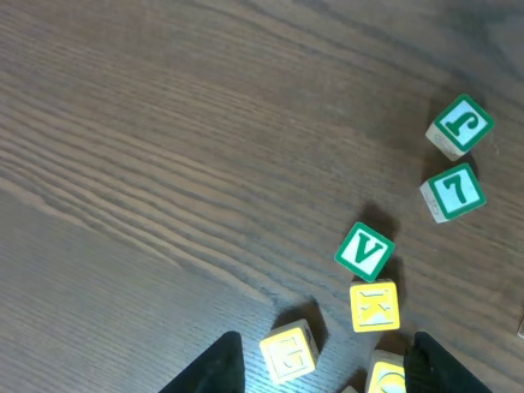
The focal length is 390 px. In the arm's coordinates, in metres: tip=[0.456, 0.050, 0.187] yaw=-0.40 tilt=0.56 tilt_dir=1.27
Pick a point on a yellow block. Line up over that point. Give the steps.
Yellow block: at (373, 296)
Spot straight below the gripper: (335, 289)
Error right in the picture: about 0.025 m
Error up in the picture: about -0.001 m
Picture right, in the arm's axes = (cos(yaw), sin(yaw)) = (cos(-0.40), sin(-0.40)) = (0.921, -0.389)
Picture up, in the arm's axes = (-sin(yaw), cos(yaw)) = (0.389, 0.921)
Move = error right * picture right + error up * picture up = 0.025 * (0.921, -0.389) + (-0.001) * (0.389, 0.921) = (0.023, -0.011) m
New position = tip + move = (0.456, 0.050) + (0.023, -0.011) = (0.479, 0.039) m
Length of the move = sqrt(0.023^2 + (-0.011)^2) = 0.025 m
Lined up before moving (within 0.02 m)? 0.025 >= 0.02, so no
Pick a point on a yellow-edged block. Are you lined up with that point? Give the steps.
Yellow-edged block: at (287, 346)
Spot straight below the gripper: (335, 289)
Error right in the picture: about -0.031 m
Error up in the picture: about -0.036 m
Picture right, in the arm's axes = (cos(yaw), sin(yaw)) = (cos(-0.40), sin(-0.40)) = (0.921, -0.389)
Picture up, in the arm's axes = (-sin(yaw), cos(yaw)) = (0.389, 0.921)
Move = error right * picture right + error up * picture up = -0.031 * (0.921, -0.389) + (-0.036) * (0.389, 0.921) = (-0.043, -0.021) m
New position = tip + move = (0.456, 0.050) + (-0.043, -0.021) = (0.413, 0.029) m
Length of the move = sqrt((-0.043)^2 + (-0.021)^2) = 0.048 m
Lined up (within 0.02 m)? 0.048 >= 0.02, so no
